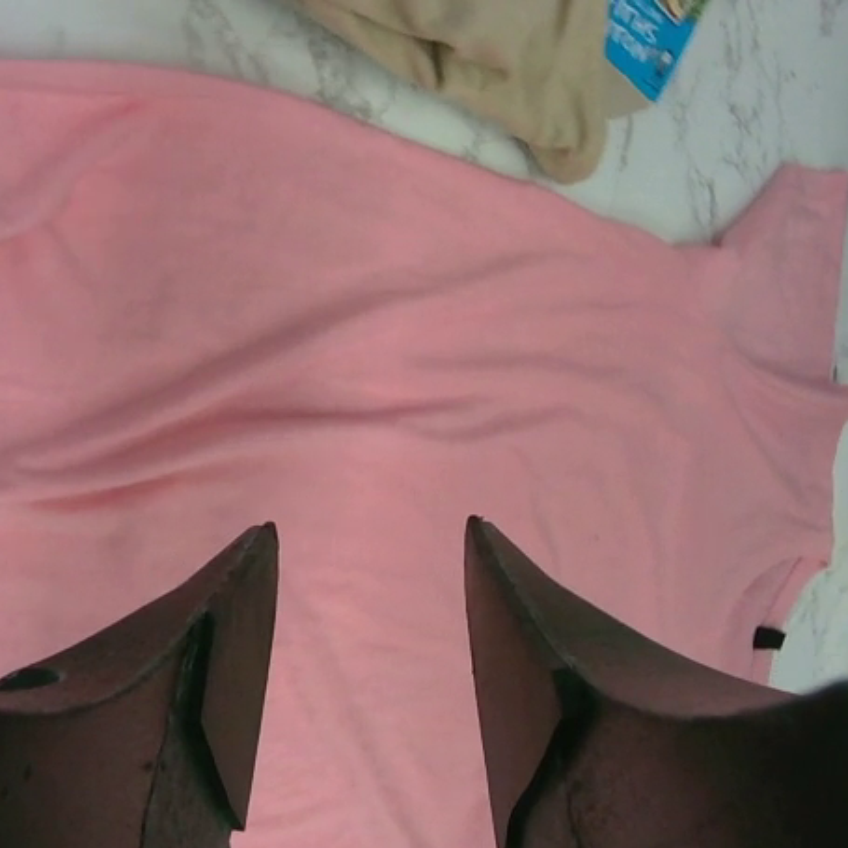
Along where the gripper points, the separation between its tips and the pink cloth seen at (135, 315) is 0.15 m.
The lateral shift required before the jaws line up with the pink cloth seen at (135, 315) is 0.09 m to the left.
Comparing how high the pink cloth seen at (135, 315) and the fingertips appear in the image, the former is higher.
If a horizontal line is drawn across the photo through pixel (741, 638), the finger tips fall above it.
